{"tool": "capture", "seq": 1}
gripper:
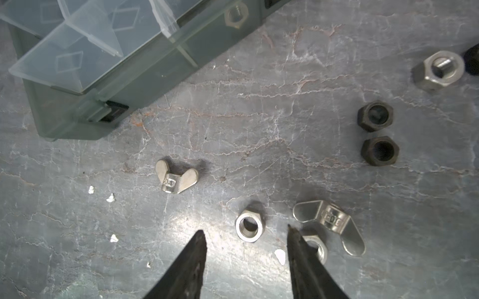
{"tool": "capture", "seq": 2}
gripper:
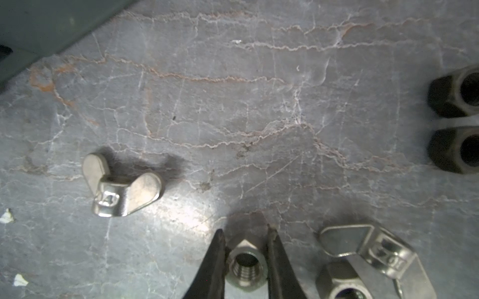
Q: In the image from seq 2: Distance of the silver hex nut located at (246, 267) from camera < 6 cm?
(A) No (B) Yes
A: A
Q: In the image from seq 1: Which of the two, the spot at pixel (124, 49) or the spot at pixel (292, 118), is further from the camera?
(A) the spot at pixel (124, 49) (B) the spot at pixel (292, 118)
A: A
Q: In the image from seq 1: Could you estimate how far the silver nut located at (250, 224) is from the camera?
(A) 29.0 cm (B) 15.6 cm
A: B
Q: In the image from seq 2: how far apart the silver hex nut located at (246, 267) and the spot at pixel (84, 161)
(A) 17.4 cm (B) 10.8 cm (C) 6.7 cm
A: B
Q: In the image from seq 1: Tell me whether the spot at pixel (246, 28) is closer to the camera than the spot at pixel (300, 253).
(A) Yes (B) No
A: B
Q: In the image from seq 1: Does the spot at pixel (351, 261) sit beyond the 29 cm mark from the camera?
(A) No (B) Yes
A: A
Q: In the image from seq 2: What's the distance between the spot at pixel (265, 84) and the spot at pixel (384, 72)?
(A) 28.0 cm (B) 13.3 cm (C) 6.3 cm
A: C
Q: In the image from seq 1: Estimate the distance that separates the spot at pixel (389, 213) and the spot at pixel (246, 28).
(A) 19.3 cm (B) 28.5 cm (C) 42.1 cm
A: A
